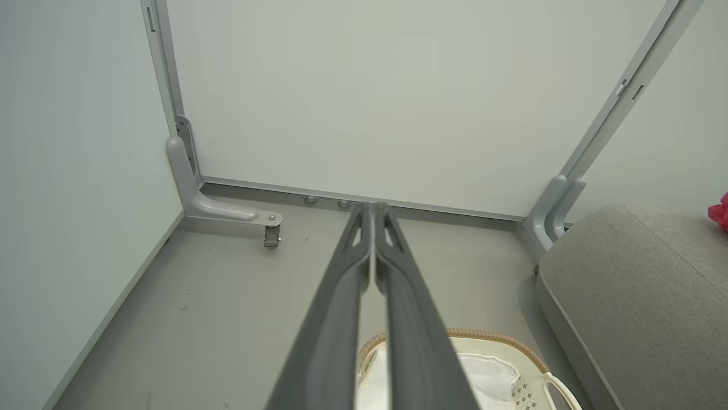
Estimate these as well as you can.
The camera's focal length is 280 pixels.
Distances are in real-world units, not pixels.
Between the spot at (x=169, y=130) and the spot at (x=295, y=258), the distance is 39 cm.
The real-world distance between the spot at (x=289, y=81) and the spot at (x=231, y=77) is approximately 13 cm.
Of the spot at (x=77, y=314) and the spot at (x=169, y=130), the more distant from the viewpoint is the spot at (x=169, y=130).
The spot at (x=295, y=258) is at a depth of 71 cm.
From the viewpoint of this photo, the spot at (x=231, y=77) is 60 cm away.
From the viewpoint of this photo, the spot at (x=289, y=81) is 61 cm away.
